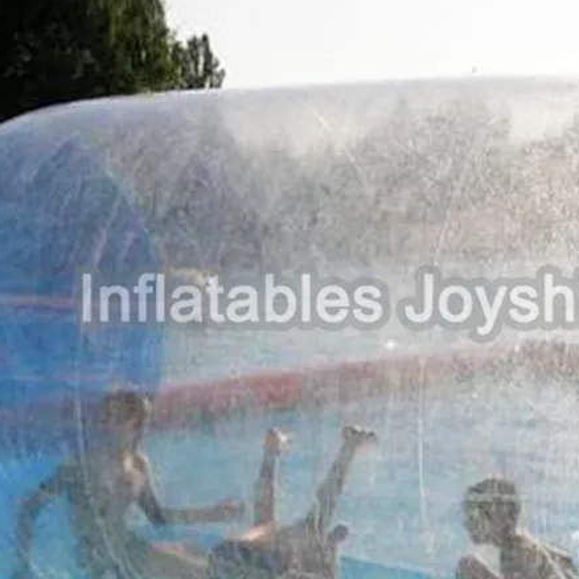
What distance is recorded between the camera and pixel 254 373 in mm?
3502

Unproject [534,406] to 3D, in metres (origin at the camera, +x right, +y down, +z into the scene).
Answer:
(0.60, 0.29, 3.07)

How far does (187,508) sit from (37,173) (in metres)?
1.28

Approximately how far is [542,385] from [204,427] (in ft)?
3.23

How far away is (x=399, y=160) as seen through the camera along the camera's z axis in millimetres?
3377

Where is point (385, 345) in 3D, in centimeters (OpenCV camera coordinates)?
(25, 14, 325)

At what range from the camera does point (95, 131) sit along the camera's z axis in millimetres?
4140

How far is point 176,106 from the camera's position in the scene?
4034 mm

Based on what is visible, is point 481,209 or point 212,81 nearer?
point 481,209

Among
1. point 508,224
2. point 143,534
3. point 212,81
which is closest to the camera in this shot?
point 508,224

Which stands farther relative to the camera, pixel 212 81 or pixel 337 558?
pixel 212 81

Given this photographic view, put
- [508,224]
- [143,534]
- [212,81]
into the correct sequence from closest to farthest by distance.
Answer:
1. [508,224]
2. [143,534]
3. [212,81]

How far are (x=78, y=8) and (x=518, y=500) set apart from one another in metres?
17.4

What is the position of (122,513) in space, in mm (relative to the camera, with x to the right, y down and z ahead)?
(-494, 665, 3806)

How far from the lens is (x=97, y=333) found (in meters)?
3.80

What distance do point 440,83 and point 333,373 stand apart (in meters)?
0.88

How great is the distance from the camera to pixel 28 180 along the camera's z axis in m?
4.22

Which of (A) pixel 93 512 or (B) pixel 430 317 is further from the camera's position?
(A) pixel 93 512

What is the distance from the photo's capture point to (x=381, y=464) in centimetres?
324

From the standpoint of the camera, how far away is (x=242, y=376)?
3.52 metres

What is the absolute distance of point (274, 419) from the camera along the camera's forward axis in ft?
11.2

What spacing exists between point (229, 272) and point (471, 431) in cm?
86

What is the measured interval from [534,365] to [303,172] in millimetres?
878
